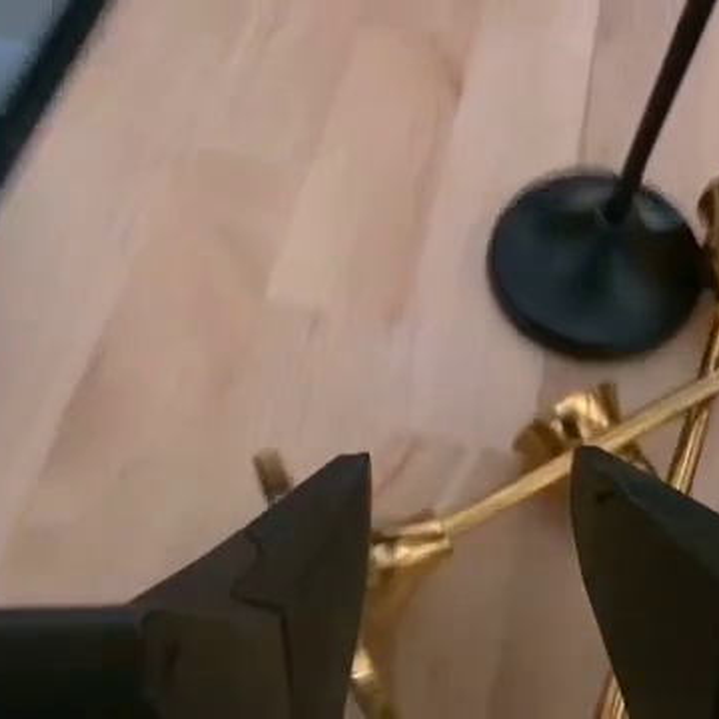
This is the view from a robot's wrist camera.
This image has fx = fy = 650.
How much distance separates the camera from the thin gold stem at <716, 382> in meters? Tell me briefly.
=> The thin gold stem at <716, 382> sits 0.162m from the camera.
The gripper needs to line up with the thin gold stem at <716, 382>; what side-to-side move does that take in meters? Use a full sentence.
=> The lateral shift required before the jaws line up with the thin gold stem at <716, 382> is 0.065m to the right.
